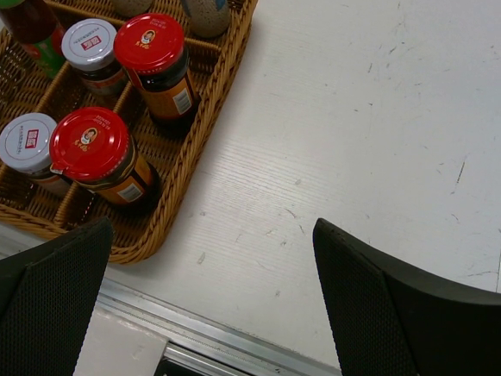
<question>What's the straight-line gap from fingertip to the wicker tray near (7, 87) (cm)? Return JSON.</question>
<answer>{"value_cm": 43.3}</answer>
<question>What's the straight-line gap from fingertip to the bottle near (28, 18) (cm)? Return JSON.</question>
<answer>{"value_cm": 35.0}</answer>
